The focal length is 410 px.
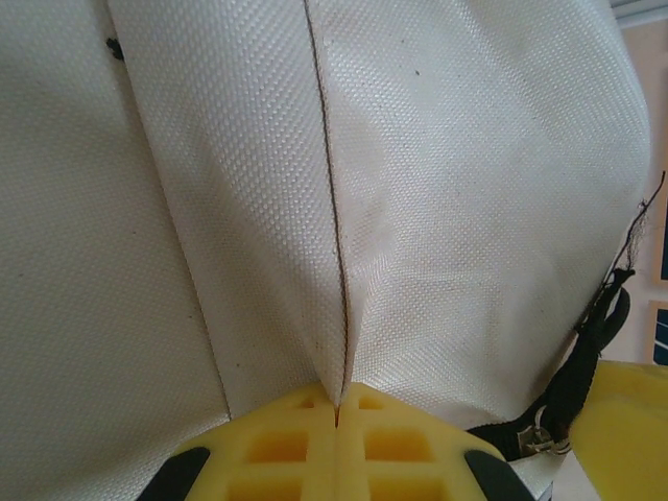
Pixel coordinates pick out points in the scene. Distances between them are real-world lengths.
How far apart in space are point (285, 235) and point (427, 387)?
0.06 metres

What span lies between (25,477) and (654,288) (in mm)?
732

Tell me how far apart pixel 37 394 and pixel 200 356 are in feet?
0.09

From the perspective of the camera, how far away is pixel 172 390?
84mm

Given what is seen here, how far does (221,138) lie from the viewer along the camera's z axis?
0.227 feet

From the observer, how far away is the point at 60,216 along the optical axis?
70 mm

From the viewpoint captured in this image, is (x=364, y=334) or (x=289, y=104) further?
(x=364, y=334)

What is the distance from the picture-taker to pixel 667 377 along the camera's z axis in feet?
0.38

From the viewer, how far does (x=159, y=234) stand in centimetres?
7.9

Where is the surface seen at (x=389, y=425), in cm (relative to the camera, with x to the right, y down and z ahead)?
(1.0, 3.0, 7.2)

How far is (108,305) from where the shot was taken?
0.07 m

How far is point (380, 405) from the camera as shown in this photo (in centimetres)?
7.9

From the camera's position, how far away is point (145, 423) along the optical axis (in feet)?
0.27

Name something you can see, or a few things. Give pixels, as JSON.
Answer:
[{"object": "cloth", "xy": [438, 189]}, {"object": "strap buckle", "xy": [544, 438]}]

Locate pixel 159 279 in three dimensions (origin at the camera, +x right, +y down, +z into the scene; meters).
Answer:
(-0.033, 0.005, 0.079)

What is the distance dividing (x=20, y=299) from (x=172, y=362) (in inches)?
1.12

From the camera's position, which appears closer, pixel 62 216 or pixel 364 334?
pixel 62 216
